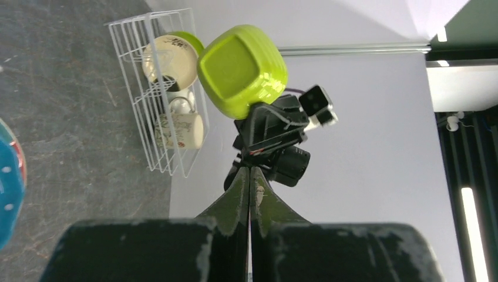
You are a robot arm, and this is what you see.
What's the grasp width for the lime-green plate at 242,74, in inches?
3.7 in.
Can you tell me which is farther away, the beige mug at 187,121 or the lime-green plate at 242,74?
The beige mug.
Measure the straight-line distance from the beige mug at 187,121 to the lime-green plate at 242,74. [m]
0.471 m.
